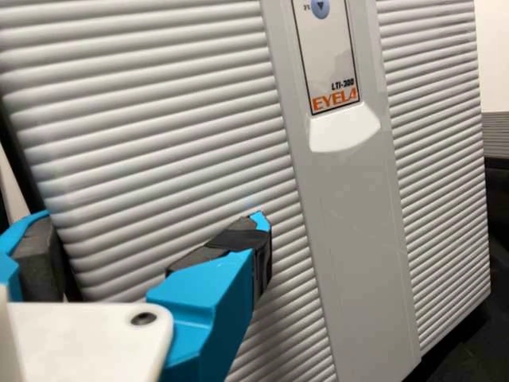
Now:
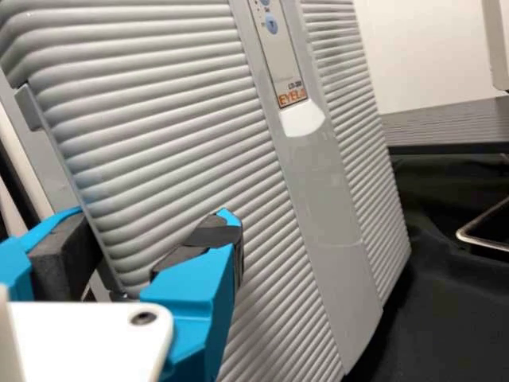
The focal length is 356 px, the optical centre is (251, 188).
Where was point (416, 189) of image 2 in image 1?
hidden
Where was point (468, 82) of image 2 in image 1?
out of view
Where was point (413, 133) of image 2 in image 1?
[496, 142]
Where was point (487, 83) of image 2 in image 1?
out of view
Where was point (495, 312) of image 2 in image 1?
out of view
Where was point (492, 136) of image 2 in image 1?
out of view
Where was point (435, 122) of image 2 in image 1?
out of view
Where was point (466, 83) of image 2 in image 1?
out of view
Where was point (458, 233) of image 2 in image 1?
out of view
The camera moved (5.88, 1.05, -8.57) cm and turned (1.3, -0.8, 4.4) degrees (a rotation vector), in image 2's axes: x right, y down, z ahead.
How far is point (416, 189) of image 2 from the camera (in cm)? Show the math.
Match in image 1: hidden, so can't triangulate
Depth ≈ 68.7 cm
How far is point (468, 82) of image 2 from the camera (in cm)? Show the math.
Match in image 1: out of view, so can't triangulate
Depth ≈ 68.3 cm
